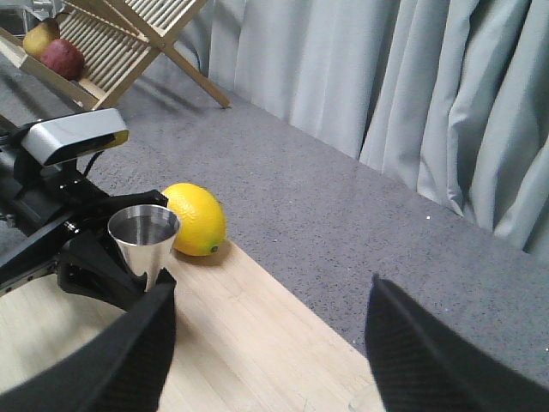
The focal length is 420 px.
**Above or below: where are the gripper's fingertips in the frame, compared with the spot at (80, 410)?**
Above

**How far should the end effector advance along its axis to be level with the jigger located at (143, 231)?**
17.3cm

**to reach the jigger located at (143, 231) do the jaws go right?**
No

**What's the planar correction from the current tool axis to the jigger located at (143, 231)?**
Left: 9.3cm, down: 5.7cm

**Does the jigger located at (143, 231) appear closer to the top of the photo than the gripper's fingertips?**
Yes

